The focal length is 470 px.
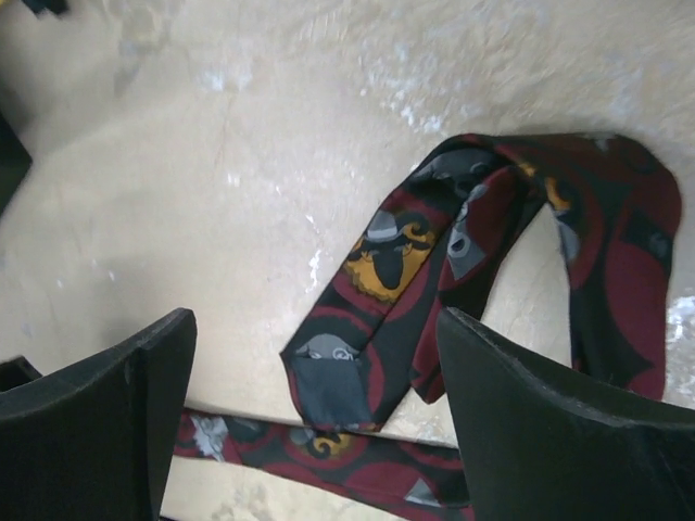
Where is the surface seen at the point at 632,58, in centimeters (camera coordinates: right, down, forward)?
(12.1, -8.6, 20.8)

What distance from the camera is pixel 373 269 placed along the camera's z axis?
271 mm

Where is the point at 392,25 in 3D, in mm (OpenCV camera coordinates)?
(22, -120, 242)

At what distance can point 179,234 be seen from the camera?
332 millimetres

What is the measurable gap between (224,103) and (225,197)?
0.192ft

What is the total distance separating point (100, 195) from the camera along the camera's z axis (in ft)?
1.163

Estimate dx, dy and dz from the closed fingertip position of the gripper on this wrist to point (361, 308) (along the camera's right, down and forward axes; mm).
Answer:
(18, 11, 133)

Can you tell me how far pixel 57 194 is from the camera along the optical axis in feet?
1.229

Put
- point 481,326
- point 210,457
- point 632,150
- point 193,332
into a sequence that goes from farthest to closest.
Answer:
1. point 210,457
2. point 632,150
3. point 193,332
4. point 481,326

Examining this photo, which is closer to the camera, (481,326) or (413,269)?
(481,326)

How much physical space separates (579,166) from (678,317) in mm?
99

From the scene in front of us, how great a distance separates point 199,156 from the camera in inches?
12.15

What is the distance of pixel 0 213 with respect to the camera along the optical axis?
40.6 cm

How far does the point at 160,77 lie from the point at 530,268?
0.258m

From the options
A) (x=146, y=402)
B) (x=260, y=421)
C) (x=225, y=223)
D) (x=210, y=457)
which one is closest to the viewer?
(x=146, y=402)

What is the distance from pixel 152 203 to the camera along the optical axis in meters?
0.335

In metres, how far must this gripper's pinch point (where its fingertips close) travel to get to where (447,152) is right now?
0.113

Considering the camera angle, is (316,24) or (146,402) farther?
(316,24)

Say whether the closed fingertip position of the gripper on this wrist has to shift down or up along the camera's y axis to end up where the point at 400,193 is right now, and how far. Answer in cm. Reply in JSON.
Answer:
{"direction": "up", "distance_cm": 5.2}

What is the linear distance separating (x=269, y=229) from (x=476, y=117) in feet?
0.456

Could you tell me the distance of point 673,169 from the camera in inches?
8.31

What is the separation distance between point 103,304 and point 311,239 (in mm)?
211

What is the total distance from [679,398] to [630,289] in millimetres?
93

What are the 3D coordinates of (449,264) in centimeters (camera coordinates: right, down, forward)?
(5.0, 0.2, 23.9)

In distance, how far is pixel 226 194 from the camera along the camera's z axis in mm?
307

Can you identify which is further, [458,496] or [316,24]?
[458,496]

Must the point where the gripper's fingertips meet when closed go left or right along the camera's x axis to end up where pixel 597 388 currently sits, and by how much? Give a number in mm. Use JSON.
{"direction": "right", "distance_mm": 55}
